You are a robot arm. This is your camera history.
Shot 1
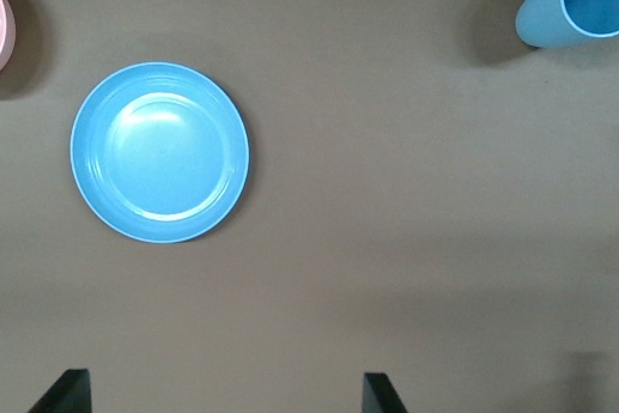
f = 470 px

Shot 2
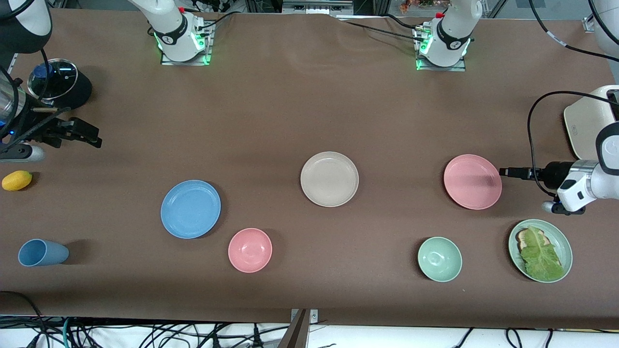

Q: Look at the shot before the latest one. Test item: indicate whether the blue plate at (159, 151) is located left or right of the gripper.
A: left
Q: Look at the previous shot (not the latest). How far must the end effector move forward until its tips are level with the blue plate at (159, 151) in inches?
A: ~15.0 inches
